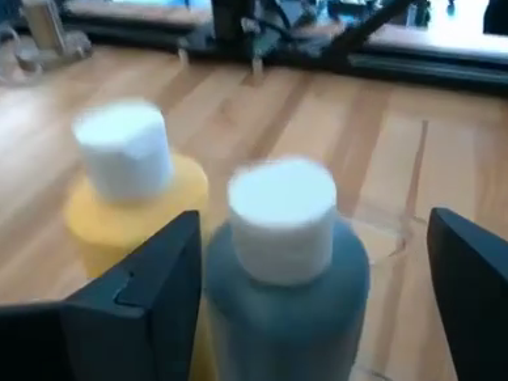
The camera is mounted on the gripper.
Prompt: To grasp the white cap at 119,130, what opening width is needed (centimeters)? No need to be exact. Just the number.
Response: 3

